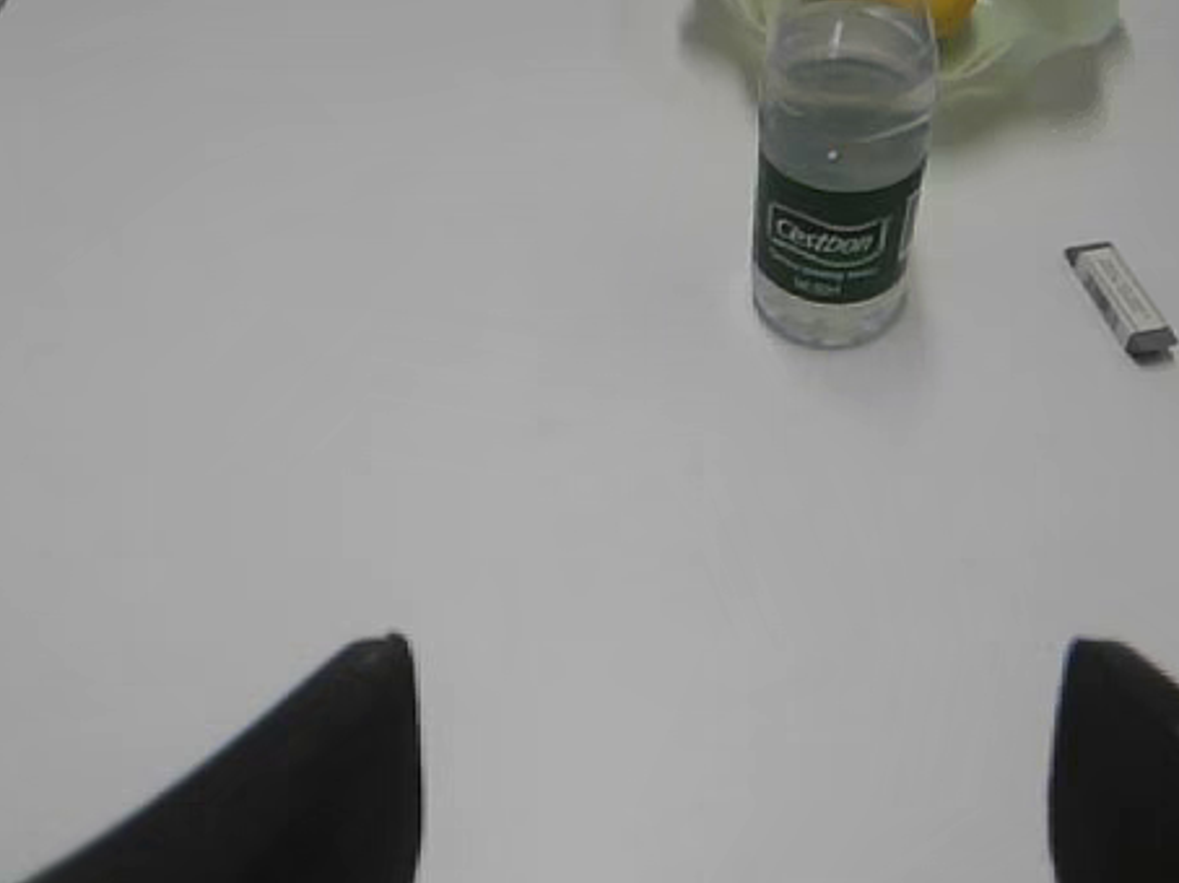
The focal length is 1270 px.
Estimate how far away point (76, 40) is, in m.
0.601
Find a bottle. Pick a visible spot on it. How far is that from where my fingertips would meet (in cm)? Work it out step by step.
Where the fingertips would meet: pixel (732, 767), depth: about 12.0 cm
Bottle: pixel (850, 45), depth: about 39.6 cm
Forward = object depth - fingertip depth = 39.6 - 12.0 = 27.6 cm
Right of the fingertips: about 4.3 cm
Down from the fingertips: about -14.2 cm
Straight-line distance = sqrt(forward^2 + right^2 + down^2) = sqrt(27.6^2 + 4.3^2 + (-14.2)^2) = 31.3 cm
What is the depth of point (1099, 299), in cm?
49.3
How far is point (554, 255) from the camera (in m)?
0.509
